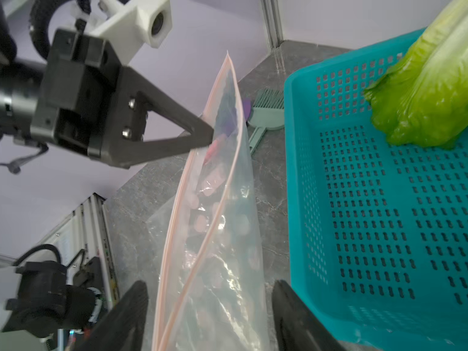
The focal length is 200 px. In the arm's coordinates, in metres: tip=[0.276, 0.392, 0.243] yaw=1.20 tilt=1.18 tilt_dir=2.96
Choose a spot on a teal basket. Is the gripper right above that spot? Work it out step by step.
Teal basket: at (394, 212)
Where the gripper would land: (285, 333)
Gap right in the image ~ 0.168 m
Gap up in the image ~ 0.120 m
Image right, in the arm's axes = (cos(yaw), sin(yaw)) = (cos(1.20), sin(1.20)) = (0.362, 0.932)
Image up, in the arm's axes = (-sin(yaw), cos(yaw)) = (-0.932, 0.362)
Move = gap right * image right + gap up * image up = 0.168 * (0.362, 0.932) + 0.120 * (-0.932, 0.362) = (-0.051, 0.200) m
Target = tip + move = (0.276, 0.392) + (-0.051, 0.200) = (0.225, 0.592) m
Length of the move = sqrt((-0.051)**2 + 0.200**2) = 0.206 m
Lined up (within 0.02 m)? 0.206 >= 0.02, so no
